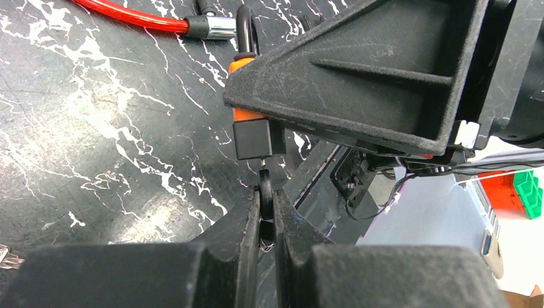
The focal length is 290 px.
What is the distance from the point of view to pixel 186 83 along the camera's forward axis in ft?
1.026

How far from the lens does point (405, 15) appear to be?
0.353 feet

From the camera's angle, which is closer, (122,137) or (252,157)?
(252,157)

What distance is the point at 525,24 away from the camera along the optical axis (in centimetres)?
9.8

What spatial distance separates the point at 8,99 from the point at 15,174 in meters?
0.058

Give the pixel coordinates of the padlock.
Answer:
(256, 131)

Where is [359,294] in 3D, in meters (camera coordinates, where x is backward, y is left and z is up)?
(-0.030, -0.009, -0.015)

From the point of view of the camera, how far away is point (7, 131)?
0.718 ft

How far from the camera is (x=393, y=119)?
0.354ft

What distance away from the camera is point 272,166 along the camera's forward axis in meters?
0.368

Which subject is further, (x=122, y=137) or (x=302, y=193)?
(x=302, y=193)

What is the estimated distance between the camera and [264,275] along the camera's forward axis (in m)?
0.342

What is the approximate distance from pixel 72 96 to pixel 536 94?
1.006 ft

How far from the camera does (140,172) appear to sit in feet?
0.894

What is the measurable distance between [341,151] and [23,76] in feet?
1.261

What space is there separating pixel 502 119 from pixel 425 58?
0.033 meters

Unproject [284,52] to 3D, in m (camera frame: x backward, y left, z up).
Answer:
(-0.111, -0.005, 0.038)

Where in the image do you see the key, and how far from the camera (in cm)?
[265,187], 13.1 cm
